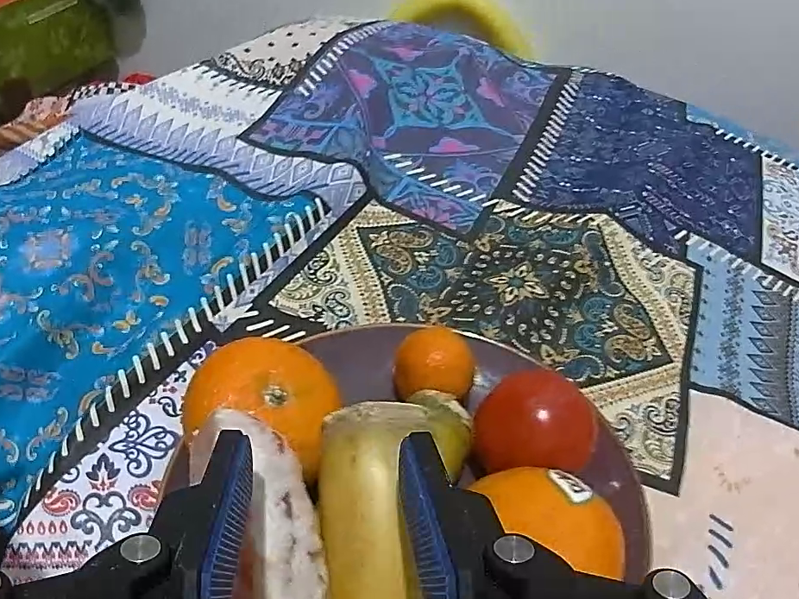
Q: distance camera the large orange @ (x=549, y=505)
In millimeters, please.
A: roughly 144 millimeters
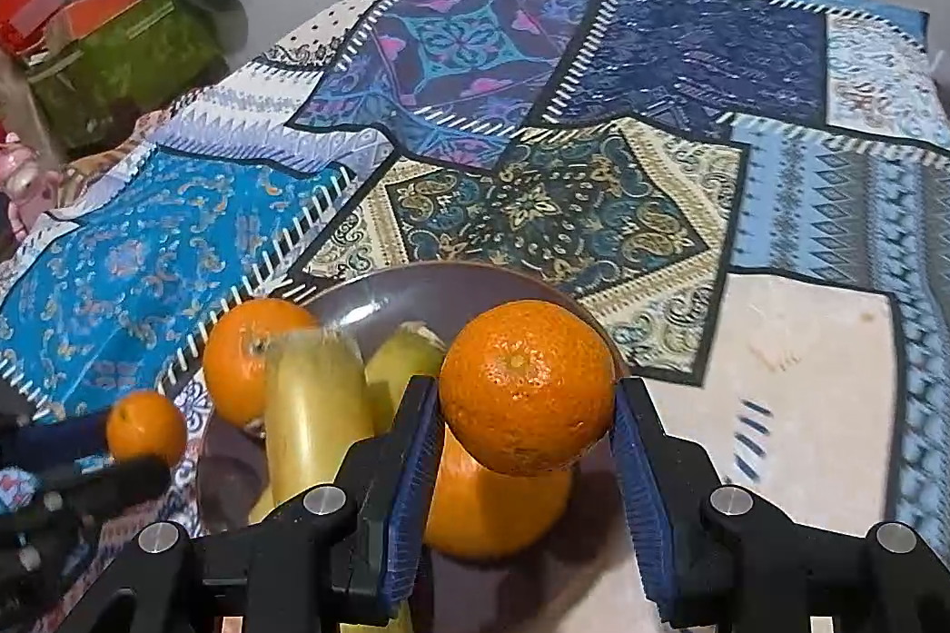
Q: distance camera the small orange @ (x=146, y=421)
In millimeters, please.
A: roughly 161 millimeters
